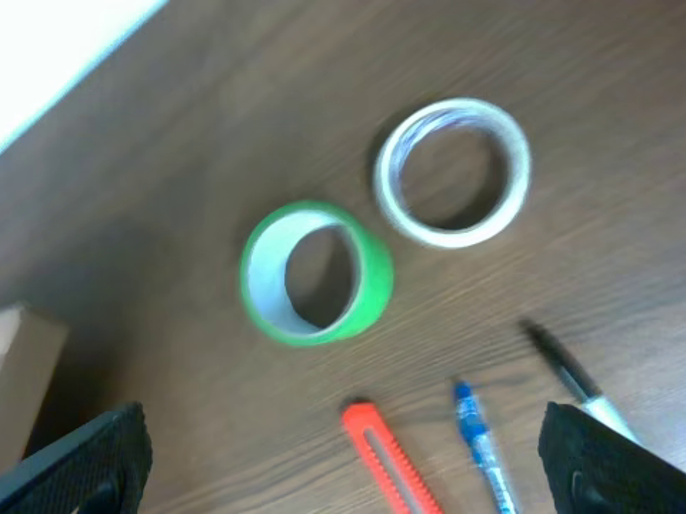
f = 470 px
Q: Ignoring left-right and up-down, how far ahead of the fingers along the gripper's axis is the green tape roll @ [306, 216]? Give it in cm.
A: 21.1
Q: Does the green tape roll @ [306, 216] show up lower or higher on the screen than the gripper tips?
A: higher
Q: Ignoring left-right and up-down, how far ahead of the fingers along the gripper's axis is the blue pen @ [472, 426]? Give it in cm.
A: 14.5
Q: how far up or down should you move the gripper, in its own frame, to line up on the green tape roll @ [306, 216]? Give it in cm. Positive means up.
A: -3.0
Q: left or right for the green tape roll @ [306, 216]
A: left
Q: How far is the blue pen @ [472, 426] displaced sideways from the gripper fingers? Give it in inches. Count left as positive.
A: -3.0
